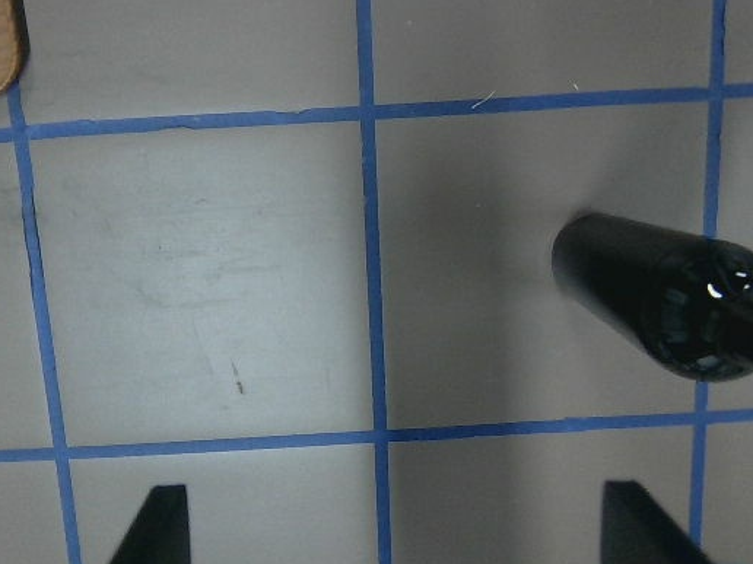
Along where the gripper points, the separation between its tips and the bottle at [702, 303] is 16.1 centimetres.
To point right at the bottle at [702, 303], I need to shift 16.0 centimetres to the right and 1.8 centimetres up.
